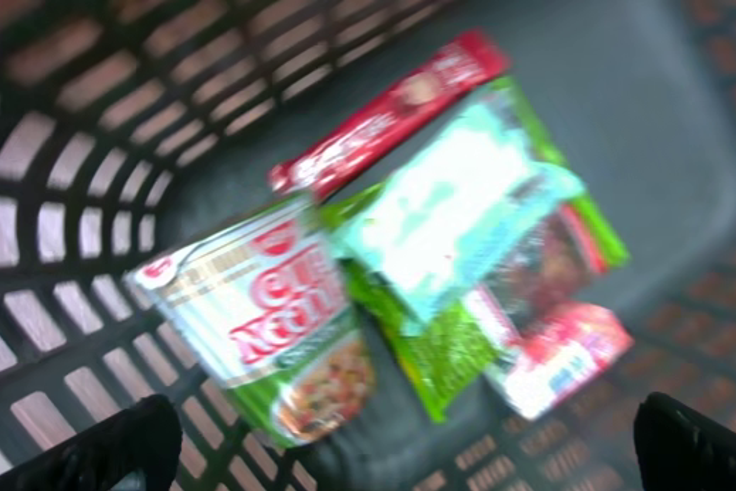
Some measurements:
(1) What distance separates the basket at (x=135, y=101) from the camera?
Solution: I'd say 176 millimeters.
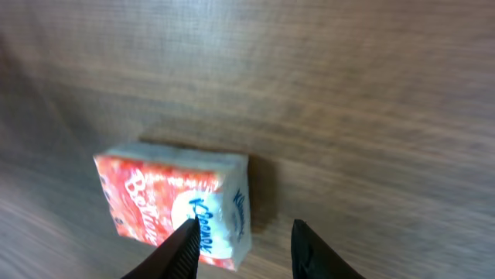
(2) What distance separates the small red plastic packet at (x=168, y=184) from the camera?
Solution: I'd say 105 millimeters.
